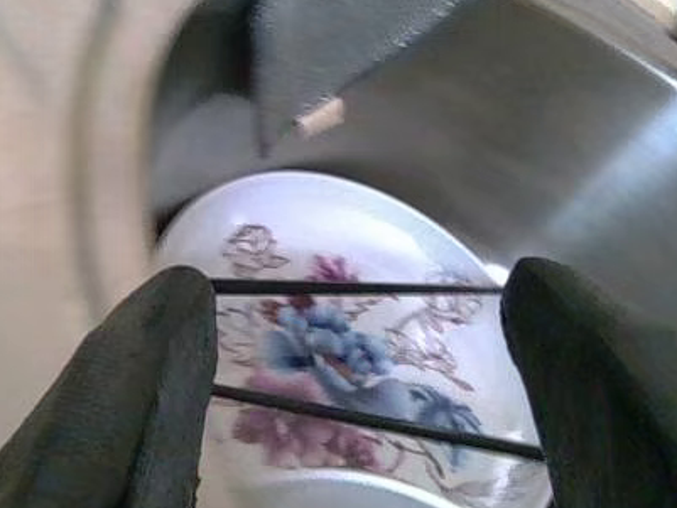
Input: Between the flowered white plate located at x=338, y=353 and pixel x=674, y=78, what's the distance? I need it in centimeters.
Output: 22.0 centimeters.
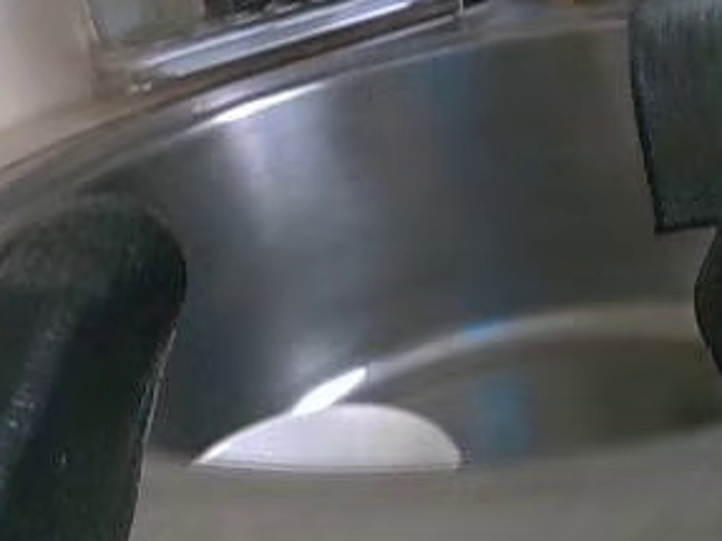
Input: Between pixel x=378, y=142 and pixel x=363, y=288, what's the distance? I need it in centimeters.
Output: 7.2 centimeters.
